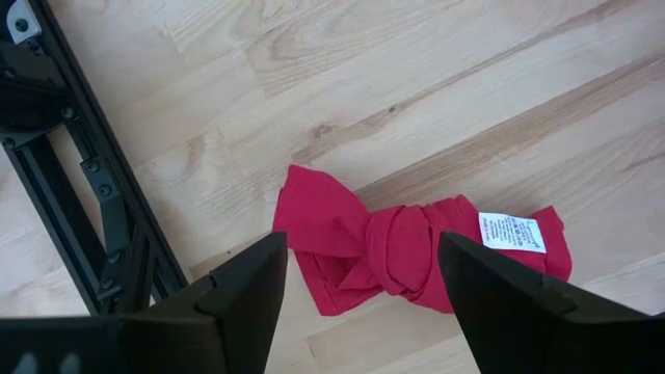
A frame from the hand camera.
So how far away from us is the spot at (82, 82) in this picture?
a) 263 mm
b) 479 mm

a)

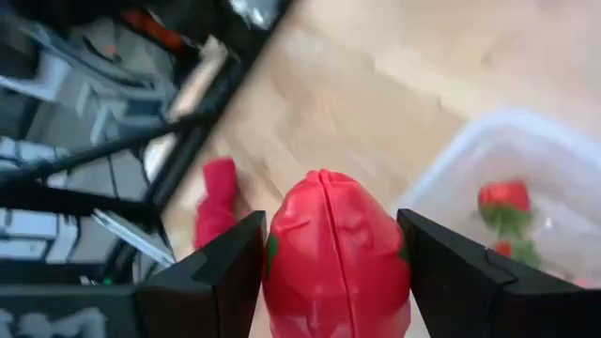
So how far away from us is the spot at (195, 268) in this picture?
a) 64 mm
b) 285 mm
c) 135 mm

a)

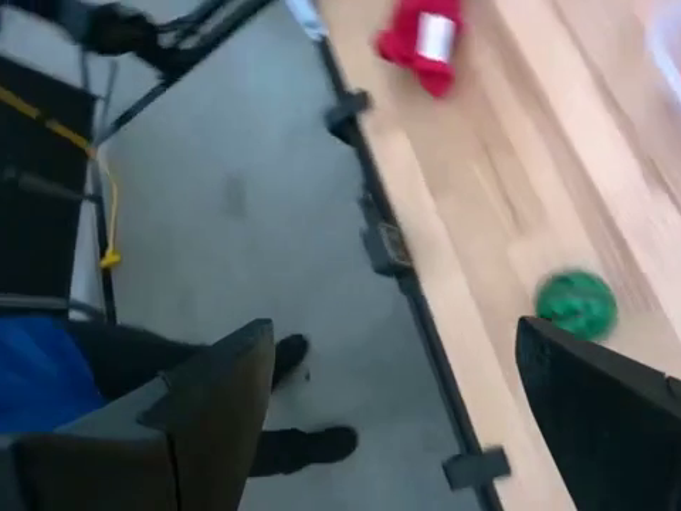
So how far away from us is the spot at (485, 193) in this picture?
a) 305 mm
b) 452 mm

b)

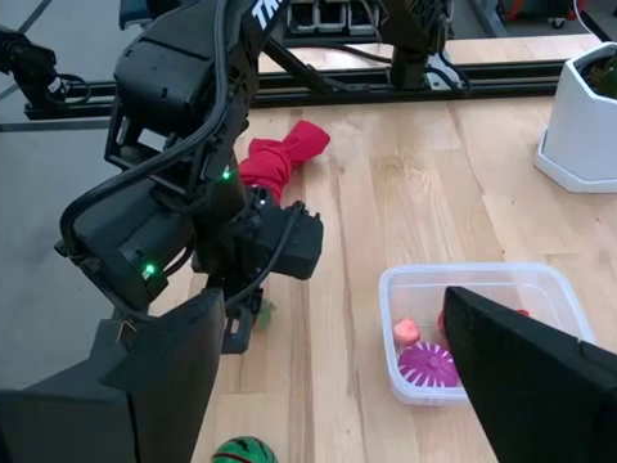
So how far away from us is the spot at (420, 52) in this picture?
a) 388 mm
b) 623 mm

b)

